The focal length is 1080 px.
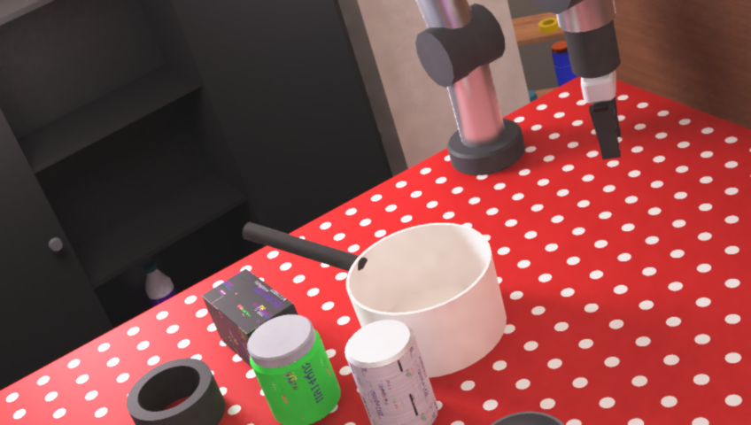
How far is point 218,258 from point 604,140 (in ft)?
5.188

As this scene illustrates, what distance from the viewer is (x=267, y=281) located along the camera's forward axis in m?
1.472

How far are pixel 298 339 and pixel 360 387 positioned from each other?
0.092m

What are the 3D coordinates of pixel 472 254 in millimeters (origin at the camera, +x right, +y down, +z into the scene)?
(115, 50, 1291)

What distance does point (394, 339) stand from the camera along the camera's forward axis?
1.110 meters

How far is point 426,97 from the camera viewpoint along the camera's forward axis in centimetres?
223.3

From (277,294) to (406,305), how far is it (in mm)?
160

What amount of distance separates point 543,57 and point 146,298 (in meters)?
1.467

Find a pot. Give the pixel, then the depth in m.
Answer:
(417, 284), 1.343 m

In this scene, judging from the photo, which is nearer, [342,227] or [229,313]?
[229,313]

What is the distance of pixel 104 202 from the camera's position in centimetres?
248.3

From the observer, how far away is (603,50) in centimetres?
121.9

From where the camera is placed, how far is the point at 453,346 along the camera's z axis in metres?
1.193

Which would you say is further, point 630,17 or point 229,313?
point 630,17

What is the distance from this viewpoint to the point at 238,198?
8.081 feet

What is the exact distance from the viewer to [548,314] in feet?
4.101

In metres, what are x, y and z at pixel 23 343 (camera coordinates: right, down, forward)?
(-0.733, 0.272, 2.260)

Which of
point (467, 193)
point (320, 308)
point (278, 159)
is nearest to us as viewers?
point (320, 308)
